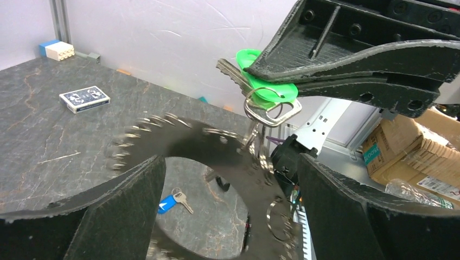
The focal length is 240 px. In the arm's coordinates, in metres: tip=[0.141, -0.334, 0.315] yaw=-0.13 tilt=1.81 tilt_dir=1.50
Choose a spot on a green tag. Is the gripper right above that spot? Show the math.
Green tag: at (286, 90)
Going straight down, the gripper lands at: (230, 159)
Offset right in the picture: about 0.013 m
Offset up in the picture: about -0.006 m (measured in the arm's xy plane; from this camera angle, the point appears above the landing spot)
Picture right, in the arm's axes = (cos(yaw), sin(yaw)) = (cos(-0.13), sin(-0.13)) = (0.992, -0.130)
Picture up, in the arm's axes = (-sin(yaw), cos(yaw)) = (0.130, 0.992)
Move = offset right * picture right + offset up * picture up = 0.013 * (0.992, -0.130) + (-0.006) * (0.130, 0.992) = (0.012, -0.008) m
Target = tip + move = (0.141, -0.334) + (0.012, -0.008) = (0.153, -0.342) m
Length of the move = sqrt(0.012^2 + (-0.008)^2) = 0.014 m
Lined up (within 0.02 m)? 0.014 < 0.02, so yes
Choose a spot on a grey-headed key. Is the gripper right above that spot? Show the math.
Grey-headed key: at (179, 197)
Going straight down, the gripper lands at: (230, 159)
Offset right in the picture: about -0.030 m
Offset up in the picture: about 0.187 m (measured in the arm's xy plane; from this camera angle, the point appears below the landing spot)
Picture right, in the arm's axes = (cos(yaw), sin(yaw)) = (cos(-0.13), sin(-0.13)) = (0.992, -0.130)
Picture up, in the arm's axes = (-sin(yaw), cos(yaw)) = (0.130, 0.992)
Move = offset right * picture right + offset up * picture up = -0.030 * (0.992, -0.130) + 0.187 * (0.130, 0.992) = (-0.005, 0.189) m
Target = tip + move = (0.141, -0.334) + (-0.005, 0.189) = (0.136, -0.145) m
Length of the move = sqrt((-0.005)^2 + 0.189^2) = 0.189 m
Lined up (within 0.02 m)? 0.189 >= 0.02, so no
